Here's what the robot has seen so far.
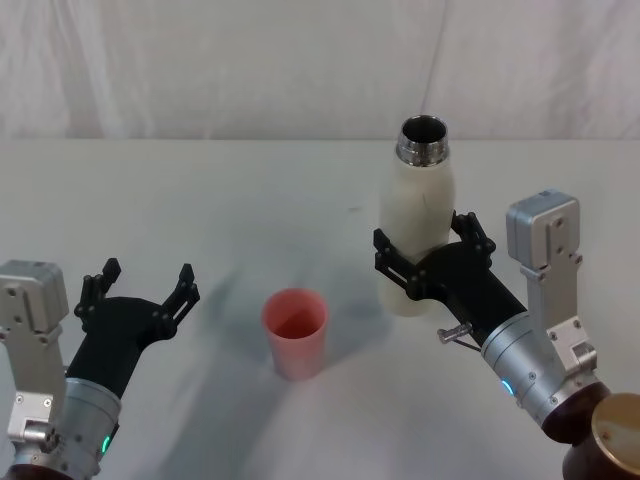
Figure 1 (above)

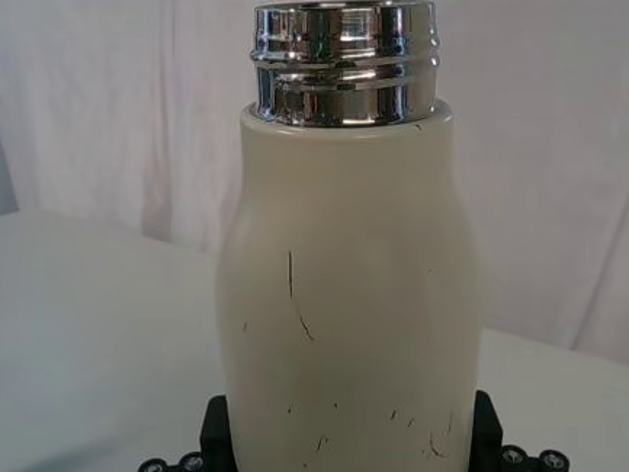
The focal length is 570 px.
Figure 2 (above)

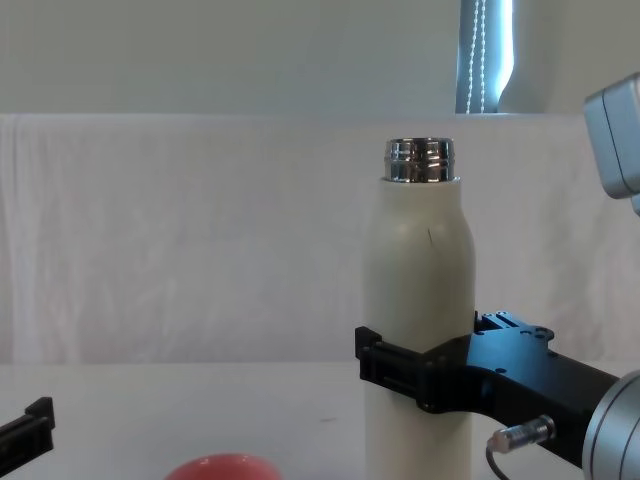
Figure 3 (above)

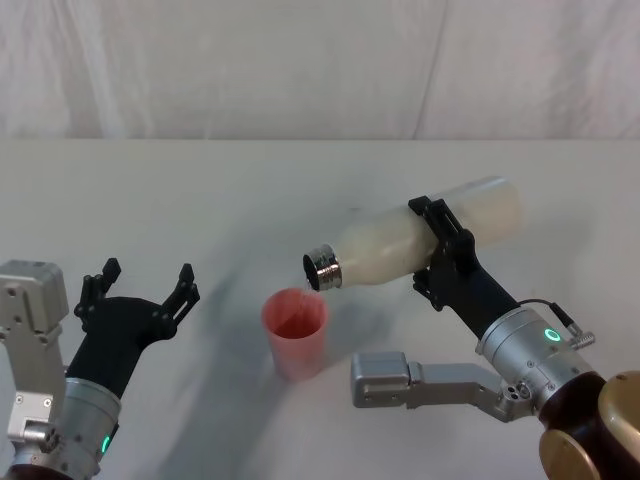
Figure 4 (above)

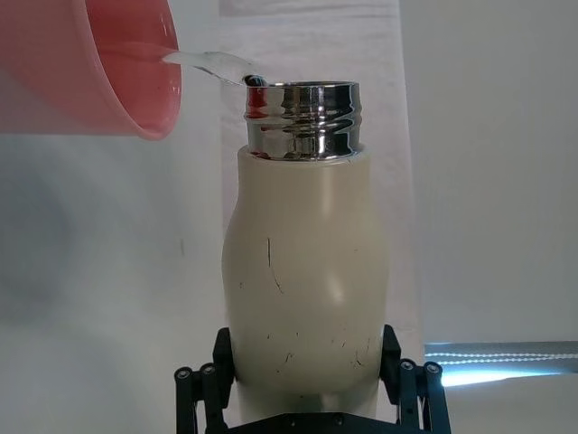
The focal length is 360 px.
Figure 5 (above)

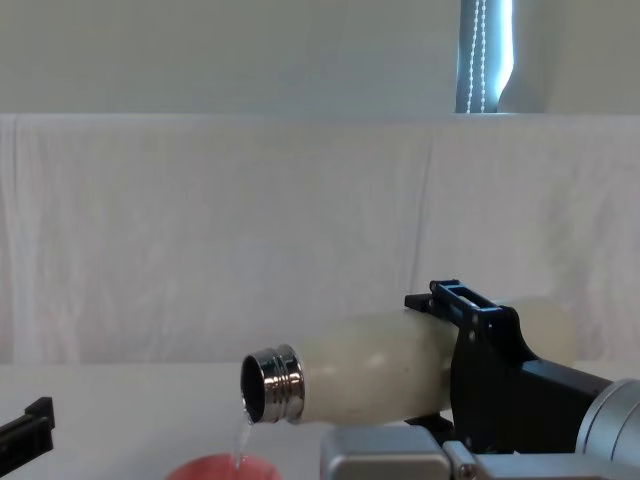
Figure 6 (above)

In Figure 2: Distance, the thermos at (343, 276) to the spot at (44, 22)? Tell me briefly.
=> ~81.6 cm
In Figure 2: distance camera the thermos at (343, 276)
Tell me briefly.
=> Close to 12.0 cm.
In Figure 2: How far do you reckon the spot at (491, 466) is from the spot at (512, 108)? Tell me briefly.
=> 42.3 cm
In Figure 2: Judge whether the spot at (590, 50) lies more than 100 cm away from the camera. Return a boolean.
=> false
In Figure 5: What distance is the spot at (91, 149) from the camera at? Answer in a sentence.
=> It's about 22.3 cm away.
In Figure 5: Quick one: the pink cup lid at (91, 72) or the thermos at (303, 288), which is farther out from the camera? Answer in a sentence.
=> The thermos is more distant.
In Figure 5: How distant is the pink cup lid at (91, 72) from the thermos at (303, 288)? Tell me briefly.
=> Best guess: 9.1 cm.
